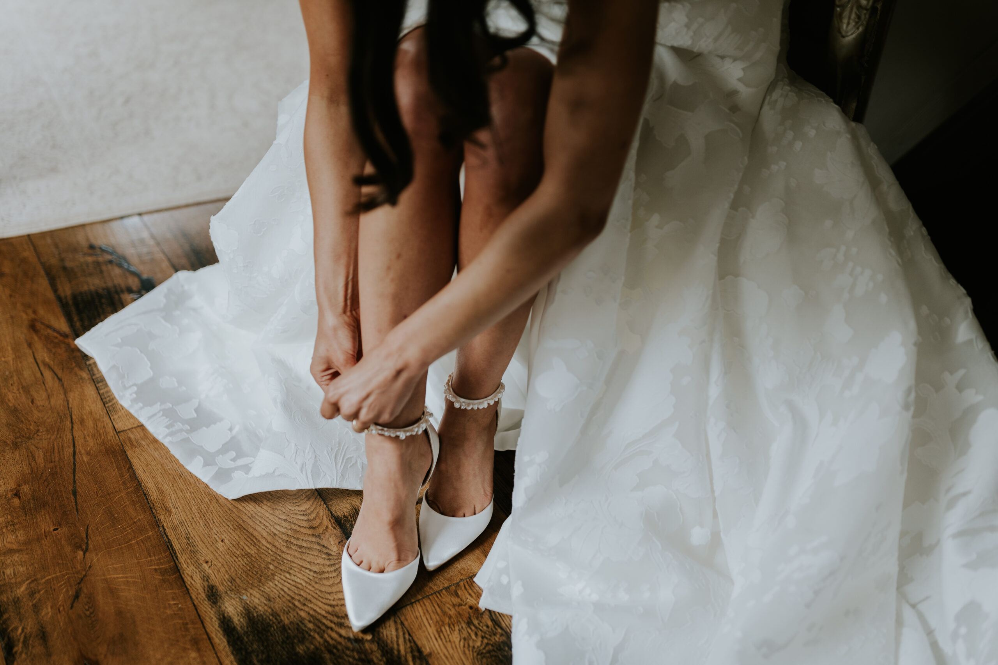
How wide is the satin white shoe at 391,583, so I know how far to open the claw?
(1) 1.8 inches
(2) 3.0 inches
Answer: (2) 3.0 inches
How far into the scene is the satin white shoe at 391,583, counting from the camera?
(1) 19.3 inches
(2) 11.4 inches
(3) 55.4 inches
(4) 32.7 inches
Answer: (4) 32.7 inches
